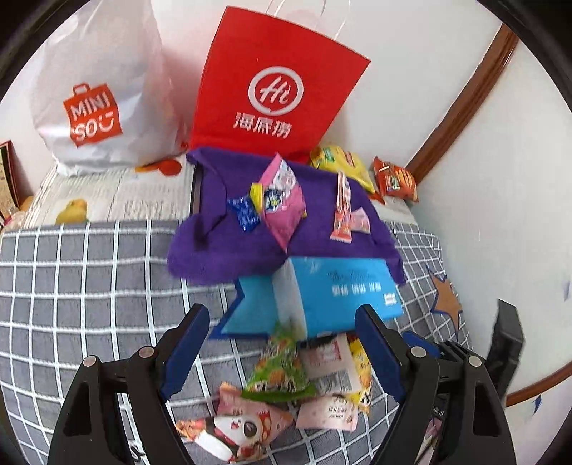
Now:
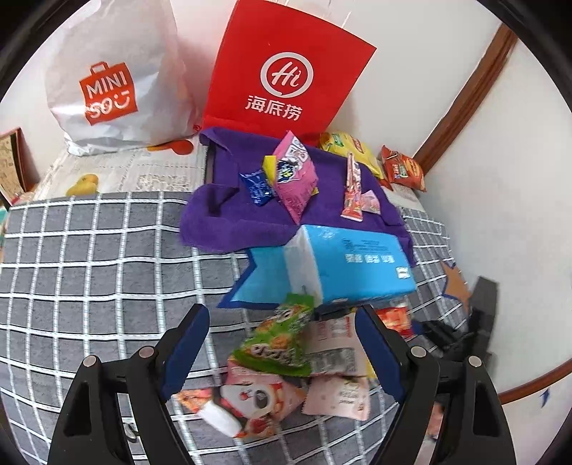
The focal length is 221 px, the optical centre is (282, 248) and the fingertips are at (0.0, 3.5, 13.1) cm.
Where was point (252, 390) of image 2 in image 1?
[242, 421]
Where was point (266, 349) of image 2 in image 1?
[266, 385]
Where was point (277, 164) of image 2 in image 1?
[263, 193]
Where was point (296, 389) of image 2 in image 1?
[284, 414]
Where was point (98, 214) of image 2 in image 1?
[88, 245]
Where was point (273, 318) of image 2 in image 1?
[265, 356]
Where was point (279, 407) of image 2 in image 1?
[266, 435]
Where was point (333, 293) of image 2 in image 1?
[318, 327]
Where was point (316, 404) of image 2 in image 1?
[307, 419]
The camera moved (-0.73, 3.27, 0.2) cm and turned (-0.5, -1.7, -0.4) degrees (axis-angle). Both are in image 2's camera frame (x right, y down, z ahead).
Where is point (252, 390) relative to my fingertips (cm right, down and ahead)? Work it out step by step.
Match in image 1: (242, 421)
Lens distortion: too large to triangulate
Depth ≈ 12.8 cm
Right of the camera ≈ -2.0 cm
Down from the camera ≈ 9.8 cm
Offset = (right, down, depth) - fingertips = (-2.0, 9.8, 12.8) - (0.0, 3.5, 13.1) = (-2.0, 6.3, -0.3) cm
Between the fingers? no
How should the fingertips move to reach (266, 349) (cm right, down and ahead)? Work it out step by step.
Match in image 1: (266, 385)
Lens distortion: too large to triangulate
Depth ≈ 17.2 cm
Right of the camera ≈ -1.3 cm
Down from the camera ≈ 8.5 cm
Offset = (right, down, depth) - fingertips = (-1.3, 8.5, 17.2) - (0.0, 3.5, 13.1) = (-1.3, 5.0, 4.1) cm
Between the fingers? no
